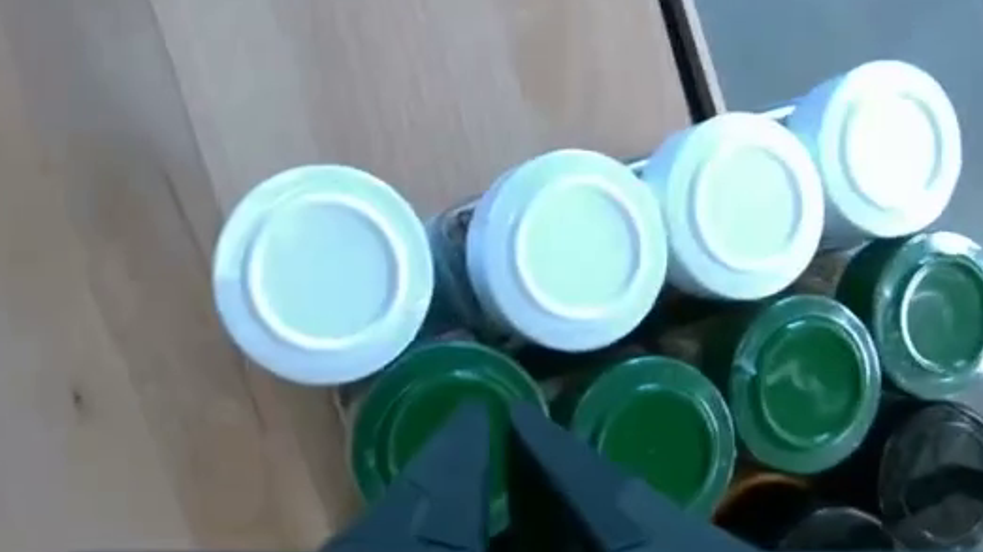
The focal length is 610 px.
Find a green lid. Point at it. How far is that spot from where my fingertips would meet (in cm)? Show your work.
Where the fingertips would meet: pixel (502, 424), depth ≈ 10.9 cm
Green lid: pixel (803, 394), depth ≈ 14.8 cm
Forward = object depth - fingertip depth = 14.8 - 10.9 = 3.9 cm
Right of the fingertips ≈ 7.7 cm
Down from the fingertips ≈ 0.0 cm
Total distance = √(forward² + right² + down²) = √(3.9² + 7.7² + 0.0²) = 8.6 cm
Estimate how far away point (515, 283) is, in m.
0.13
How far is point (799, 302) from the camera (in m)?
0.15
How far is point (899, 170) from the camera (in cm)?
15.5
